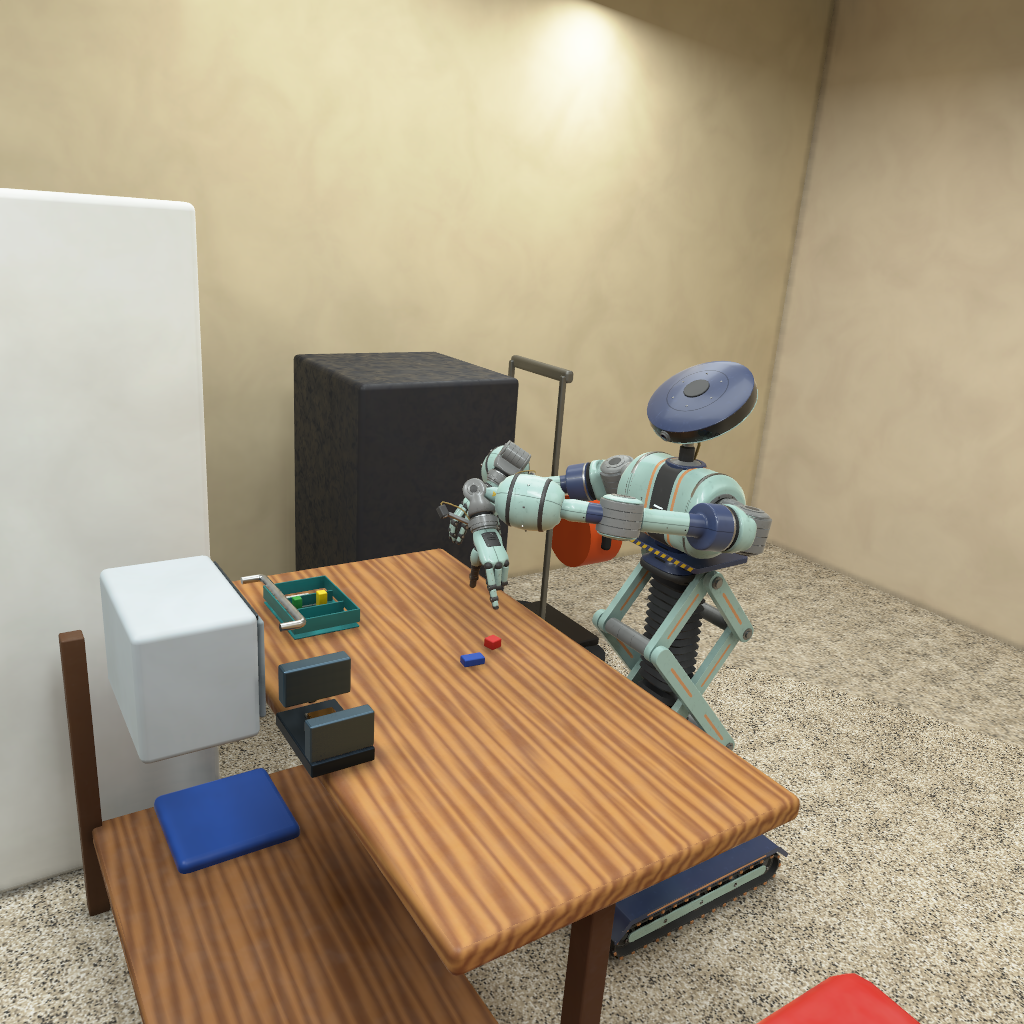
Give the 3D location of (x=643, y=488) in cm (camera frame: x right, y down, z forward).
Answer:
(33.6, -6.0, 220.0)

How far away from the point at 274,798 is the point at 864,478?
3.733 meters

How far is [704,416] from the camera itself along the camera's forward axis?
6.654 ft

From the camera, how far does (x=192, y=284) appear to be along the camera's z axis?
82.24 inches

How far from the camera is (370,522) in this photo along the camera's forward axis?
283.6cm

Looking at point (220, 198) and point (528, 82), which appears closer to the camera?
point (220, 198)

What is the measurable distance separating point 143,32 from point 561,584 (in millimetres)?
3001

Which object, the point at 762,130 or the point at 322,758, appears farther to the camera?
the point at 762,130

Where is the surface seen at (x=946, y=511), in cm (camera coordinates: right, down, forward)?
(223.0, -0.3, 442.3)

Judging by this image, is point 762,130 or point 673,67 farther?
point 762,130

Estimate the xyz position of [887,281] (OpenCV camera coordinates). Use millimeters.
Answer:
(1981, -1216, 4546)

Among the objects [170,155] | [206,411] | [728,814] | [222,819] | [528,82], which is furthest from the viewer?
[528,82]

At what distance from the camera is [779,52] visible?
4.510 metres

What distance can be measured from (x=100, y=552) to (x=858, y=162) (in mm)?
4262

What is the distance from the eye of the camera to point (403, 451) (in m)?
2.823

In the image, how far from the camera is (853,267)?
4703 mm

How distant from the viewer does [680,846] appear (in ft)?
4.584

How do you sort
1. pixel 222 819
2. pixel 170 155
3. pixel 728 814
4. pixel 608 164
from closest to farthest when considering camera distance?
pixel 728 814
pixel 222 819
pixel 170 155
pixel 608 164

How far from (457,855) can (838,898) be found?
1.661 m

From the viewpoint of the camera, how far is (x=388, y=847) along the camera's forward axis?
4.419 feet

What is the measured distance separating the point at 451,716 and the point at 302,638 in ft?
1.519

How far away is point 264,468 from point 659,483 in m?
2.073

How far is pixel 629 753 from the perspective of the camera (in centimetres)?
163.6
